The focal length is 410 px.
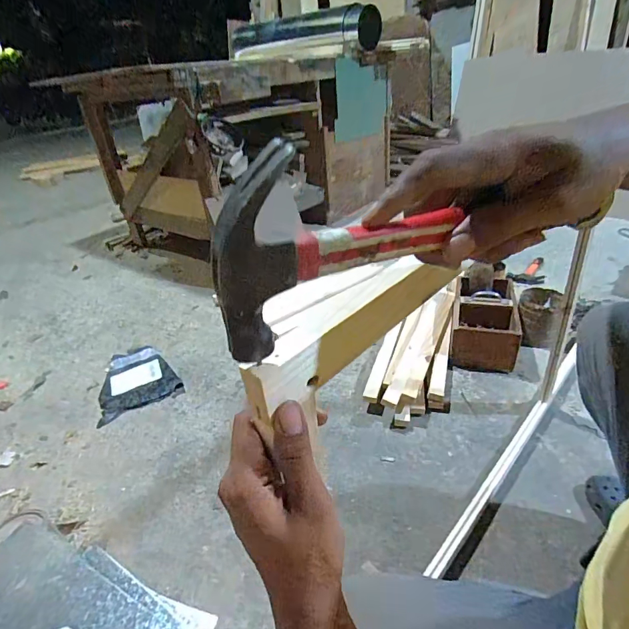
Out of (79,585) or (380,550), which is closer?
(79,585)

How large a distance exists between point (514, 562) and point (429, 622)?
15.12 inches

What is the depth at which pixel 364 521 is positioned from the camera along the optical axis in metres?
0.83

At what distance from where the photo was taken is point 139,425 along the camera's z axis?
1134 millimetres

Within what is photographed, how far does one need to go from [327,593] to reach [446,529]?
0.68m

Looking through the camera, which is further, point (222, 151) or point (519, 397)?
point (222, 151)

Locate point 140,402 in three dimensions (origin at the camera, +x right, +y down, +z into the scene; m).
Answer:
(-0.519, 0.262, 1.221)

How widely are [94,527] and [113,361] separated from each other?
0.65 metres

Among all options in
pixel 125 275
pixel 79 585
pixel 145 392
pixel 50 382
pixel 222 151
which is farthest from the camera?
pixel 125 275

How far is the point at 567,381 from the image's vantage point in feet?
3.79

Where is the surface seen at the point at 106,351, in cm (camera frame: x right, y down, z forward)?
(-75.9, 13.5, 149.3)

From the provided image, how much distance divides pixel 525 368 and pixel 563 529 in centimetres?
53.5

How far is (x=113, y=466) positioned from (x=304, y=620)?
96.2 cm

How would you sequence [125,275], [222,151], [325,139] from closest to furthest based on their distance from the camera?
[222,151]
[125,275]
[325,139]

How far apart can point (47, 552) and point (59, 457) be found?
0.49m

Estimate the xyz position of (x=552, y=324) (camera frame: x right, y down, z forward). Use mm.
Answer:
(713, 29, 1225)

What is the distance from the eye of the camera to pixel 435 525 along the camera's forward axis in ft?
2.66

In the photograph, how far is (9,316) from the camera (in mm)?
1845

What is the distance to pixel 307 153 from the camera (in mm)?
2496

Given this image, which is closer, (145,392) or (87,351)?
(145,392)

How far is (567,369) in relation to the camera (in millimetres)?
1163

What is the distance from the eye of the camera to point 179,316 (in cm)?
163.3

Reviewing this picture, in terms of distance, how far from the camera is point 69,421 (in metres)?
1.19
